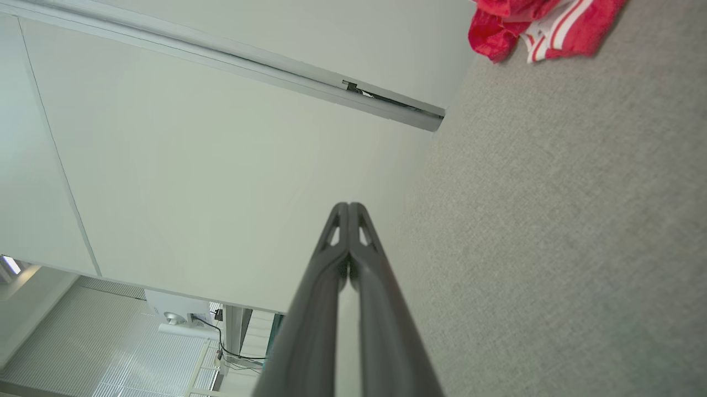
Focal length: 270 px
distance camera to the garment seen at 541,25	20 centimeters
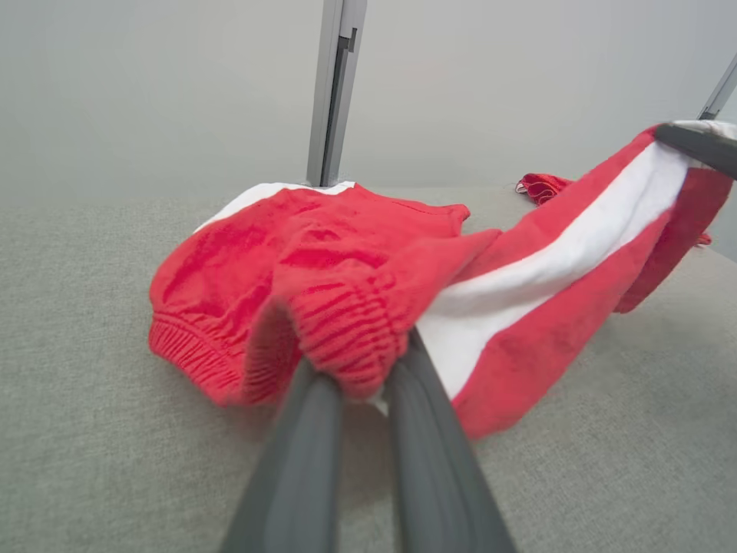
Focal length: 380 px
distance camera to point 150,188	62 centimeters
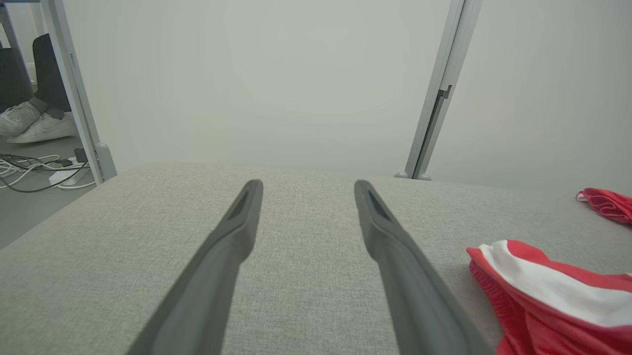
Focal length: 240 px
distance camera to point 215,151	77 centimeters
